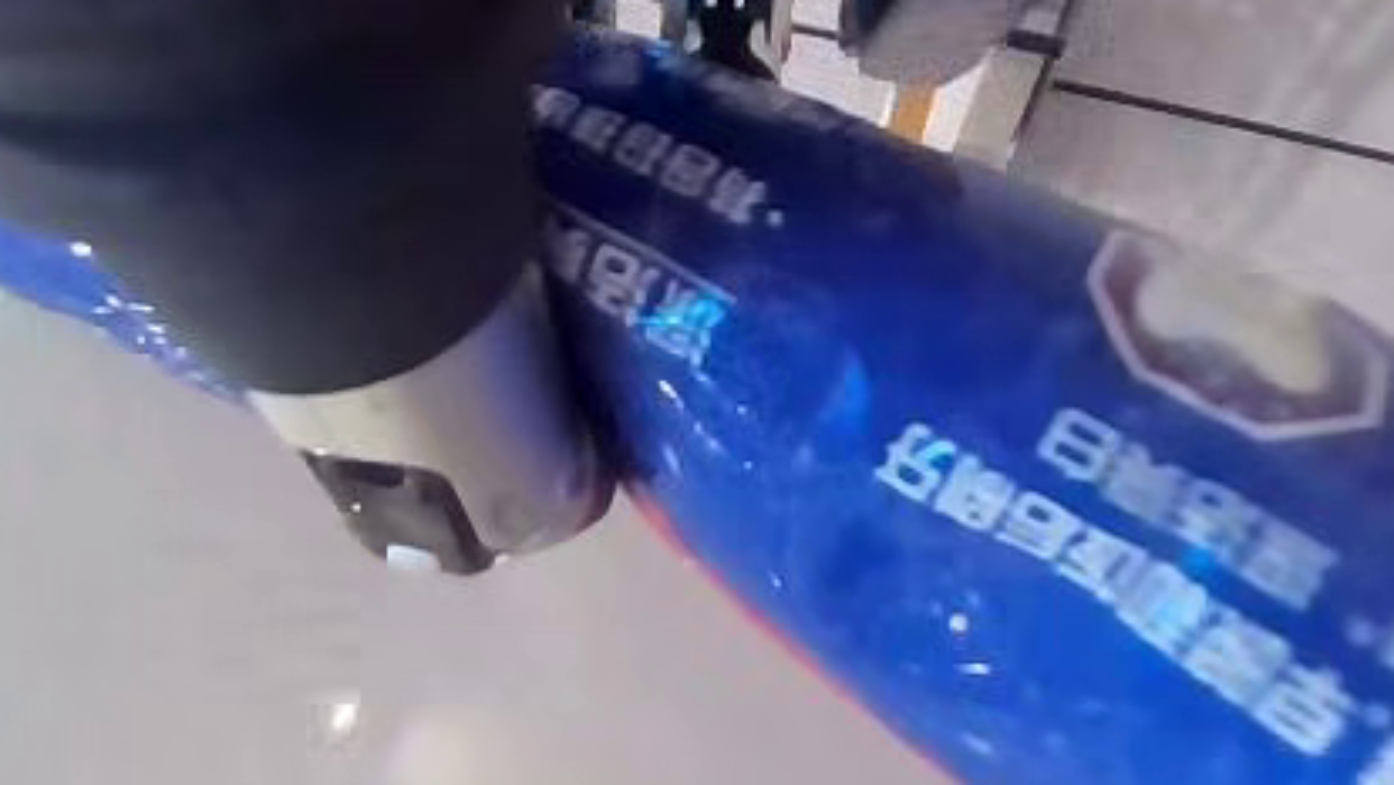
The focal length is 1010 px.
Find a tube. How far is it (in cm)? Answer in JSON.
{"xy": [1082, 419], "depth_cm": 7.9}
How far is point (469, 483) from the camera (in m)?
0.092
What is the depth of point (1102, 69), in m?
0.458
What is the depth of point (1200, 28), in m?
0.417
